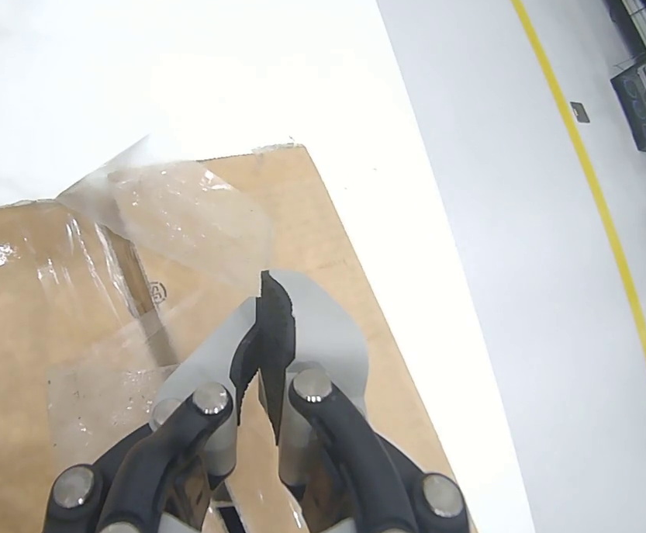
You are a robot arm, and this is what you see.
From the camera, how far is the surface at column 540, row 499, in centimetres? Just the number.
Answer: 129.9
